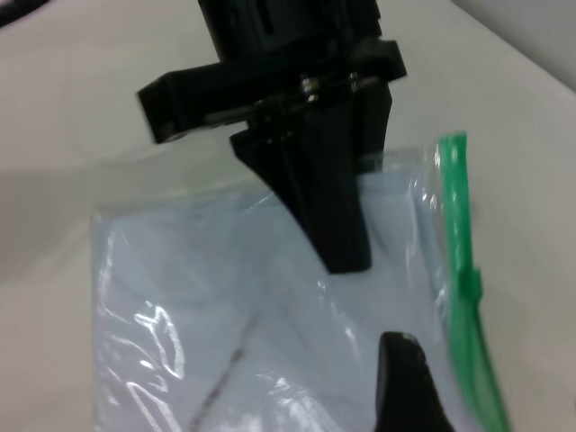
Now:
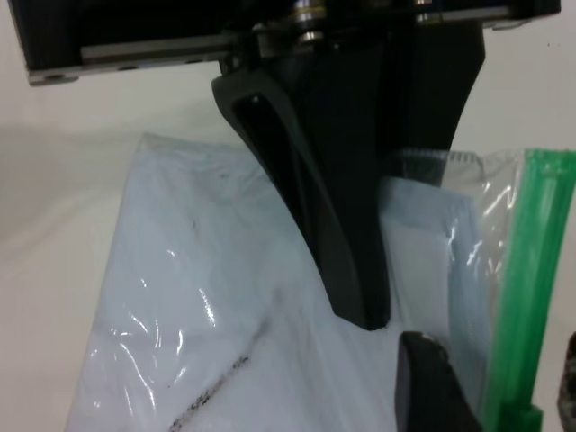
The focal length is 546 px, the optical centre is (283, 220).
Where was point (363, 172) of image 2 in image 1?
moved
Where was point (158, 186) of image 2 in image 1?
[159, 248]
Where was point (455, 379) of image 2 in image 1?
on the gripper
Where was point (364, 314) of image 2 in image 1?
moved
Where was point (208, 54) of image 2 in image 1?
moved
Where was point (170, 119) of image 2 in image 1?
[164, 185]
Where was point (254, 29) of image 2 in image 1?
moved
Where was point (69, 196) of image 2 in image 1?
[80, 262]
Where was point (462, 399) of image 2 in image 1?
on the gripper
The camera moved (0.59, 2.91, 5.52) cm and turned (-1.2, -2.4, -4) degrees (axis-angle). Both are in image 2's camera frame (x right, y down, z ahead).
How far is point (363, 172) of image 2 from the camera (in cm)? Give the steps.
In image 1: it moved, so can't triangulate
Depth ≈ 12.1 cm
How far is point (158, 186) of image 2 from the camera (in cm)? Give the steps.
In image 1: (159, 248)
Lens distortion: small
Without the rotation = (159, 248) rotated by (1.2, 2.4, 4) degrees = (182, 229)
Shift in y = 229 - 186 = 43 px
Pixels from centre = 229 - 220 = 9 px
Depth = (focal length · move down - pixels from centre · move ahead) / shift = (546 · 2.91 - 9 · 5.52) / 43 = (1588.86 - 49.68) / 43 = 1539.18 / 43 = 35.8 cm
